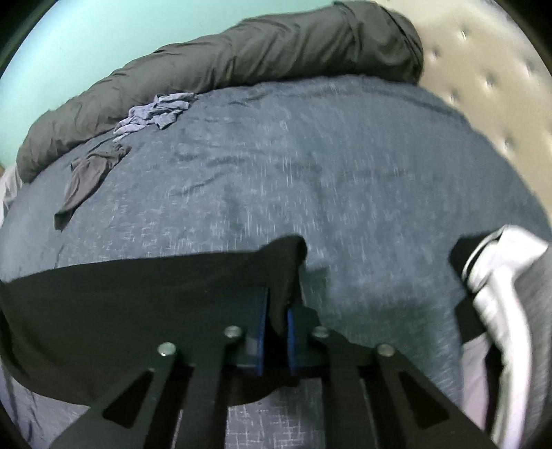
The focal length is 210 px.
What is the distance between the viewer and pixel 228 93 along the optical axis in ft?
1.493

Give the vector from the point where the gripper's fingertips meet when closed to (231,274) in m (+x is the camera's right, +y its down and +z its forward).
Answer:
(-0.035, -0.008, 0.033)

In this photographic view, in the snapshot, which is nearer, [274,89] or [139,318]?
[139,318]

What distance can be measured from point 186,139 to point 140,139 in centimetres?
17.3

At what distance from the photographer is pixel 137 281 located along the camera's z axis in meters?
0.180

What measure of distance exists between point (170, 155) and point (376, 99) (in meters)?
0.443

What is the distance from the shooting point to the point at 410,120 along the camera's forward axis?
0.304 meters

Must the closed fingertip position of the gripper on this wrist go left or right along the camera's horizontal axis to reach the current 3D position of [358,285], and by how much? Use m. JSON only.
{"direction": "right", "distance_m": 0.072}

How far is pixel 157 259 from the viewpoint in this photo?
19.4cm

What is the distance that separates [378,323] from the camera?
0.150 meters

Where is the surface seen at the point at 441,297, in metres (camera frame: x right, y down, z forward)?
(0.156, 0.056, 0.148)

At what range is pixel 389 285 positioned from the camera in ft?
0.549

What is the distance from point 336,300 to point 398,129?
1.054 ft

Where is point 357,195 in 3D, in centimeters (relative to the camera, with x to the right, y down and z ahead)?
(9.4, -4.8, 22.8)

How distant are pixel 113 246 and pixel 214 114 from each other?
0.339m

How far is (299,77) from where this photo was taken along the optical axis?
1.531 feet

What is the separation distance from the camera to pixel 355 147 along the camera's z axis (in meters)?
0.277

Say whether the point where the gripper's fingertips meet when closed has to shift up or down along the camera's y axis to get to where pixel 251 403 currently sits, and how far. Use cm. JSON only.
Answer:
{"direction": "down", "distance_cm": 9.1}

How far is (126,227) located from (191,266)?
0.150m

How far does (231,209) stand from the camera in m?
0.238

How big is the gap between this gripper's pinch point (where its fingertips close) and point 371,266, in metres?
0.102

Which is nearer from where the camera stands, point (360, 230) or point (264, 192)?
point (360, 230)

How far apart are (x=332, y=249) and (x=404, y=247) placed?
77 mm

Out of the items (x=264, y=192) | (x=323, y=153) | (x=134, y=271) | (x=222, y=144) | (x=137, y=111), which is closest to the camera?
(x=134, y=271)

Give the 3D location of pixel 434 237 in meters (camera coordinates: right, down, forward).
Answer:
(0.172, -0.001, 0.182)

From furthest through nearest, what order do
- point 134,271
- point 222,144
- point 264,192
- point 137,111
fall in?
point 137,111 > point 222,144 > point 264,192 > point 134,271

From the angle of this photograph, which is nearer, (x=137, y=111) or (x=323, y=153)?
(x=323, y=153)
